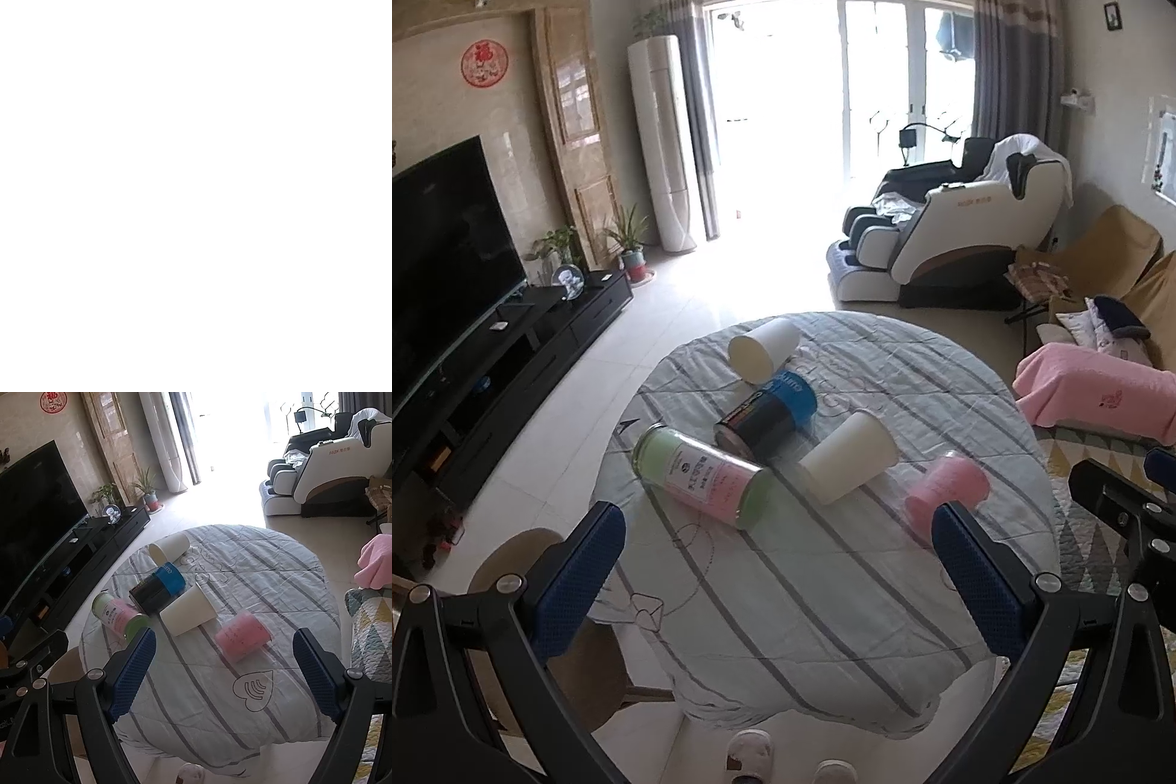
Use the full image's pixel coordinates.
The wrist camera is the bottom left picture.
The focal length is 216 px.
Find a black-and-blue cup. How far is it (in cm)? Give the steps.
Location: (157, 588)
Endpoints: (138, 606), (180, 572)
Apparent span = sqrt((180 - 138)^2 + (606 - 572)^2) = 54 px
Actual span: about 10.8 cm
Depth = focal length * actual span / apparent span = 216 * 10.8 / 54 = 43.2 cm
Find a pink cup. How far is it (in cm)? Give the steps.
Location: (243, 638)
Endpoints: (220, 650), (261, 623)
Apparent span = sqrt((261 - 220)^2 + (650 - 623)^2) = 49 px
Actual span: about 7.3 cm
Depth = focal length * actual span / apparent span = 216 * 7.3 / 49 = 32.2 cm
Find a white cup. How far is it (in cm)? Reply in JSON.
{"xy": [188, 612], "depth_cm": 36.0}
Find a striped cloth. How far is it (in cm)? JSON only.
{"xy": [227, 713], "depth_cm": 26.8}
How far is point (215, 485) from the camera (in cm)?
266.9
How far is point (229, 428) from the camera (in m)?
2.51
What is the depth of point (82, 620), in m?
1.39
